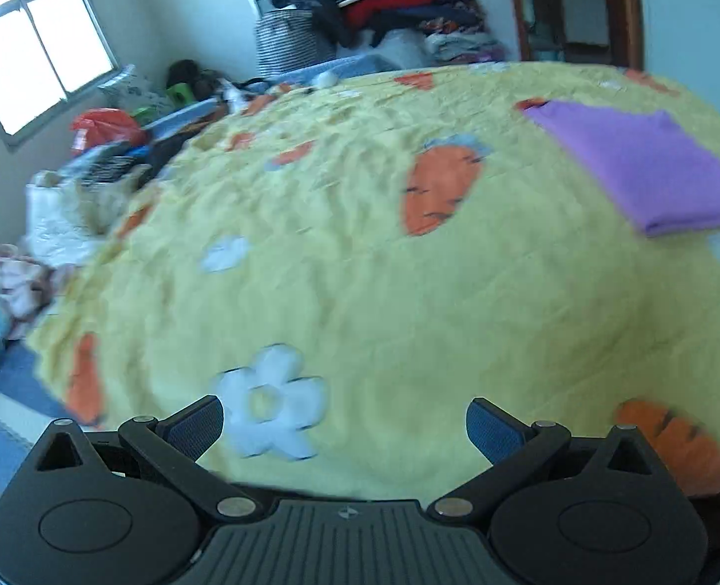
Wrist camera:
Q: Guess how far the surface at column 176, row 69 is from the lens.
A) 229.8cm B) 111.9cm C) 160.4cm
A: A
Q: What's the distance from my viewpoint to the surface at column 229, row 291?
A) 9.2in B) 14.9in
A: B
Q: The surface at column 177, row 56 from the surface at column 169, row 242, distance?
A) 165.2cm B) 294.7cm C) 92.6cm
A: B
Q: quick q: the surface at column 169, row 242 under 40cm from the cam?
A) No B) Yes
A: A
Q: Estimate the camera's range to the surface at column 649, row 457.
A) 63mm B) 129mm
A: A
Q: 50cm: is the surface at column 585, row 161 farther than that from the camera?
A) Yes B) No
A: B
